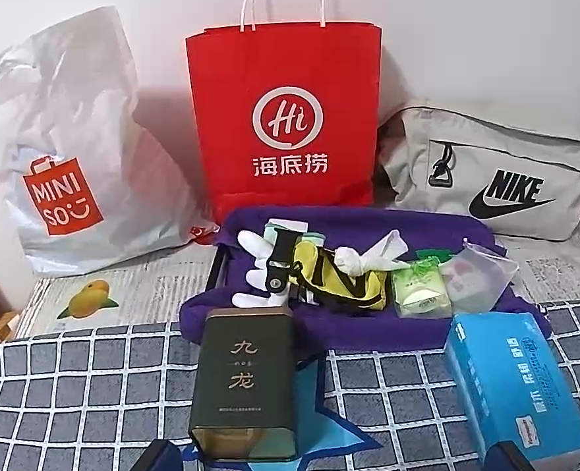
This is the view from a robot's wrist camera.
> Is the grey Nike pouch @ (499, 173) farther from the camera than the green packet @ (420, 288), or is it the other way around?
the grey Nike pouch
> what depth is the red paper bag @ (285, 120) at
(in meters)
about 0.498 meters
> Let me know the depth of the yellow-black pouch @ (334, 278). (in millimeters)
about 421 millimeters
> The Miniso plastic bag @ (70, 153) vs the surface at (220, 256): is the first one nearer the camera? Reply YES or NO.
YES
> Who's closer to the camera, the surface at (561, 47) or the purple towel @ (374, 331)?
the purple towel @ (374, 331)
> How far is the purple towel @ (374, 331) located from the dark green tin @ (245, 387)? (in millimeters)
about 143 millimeters
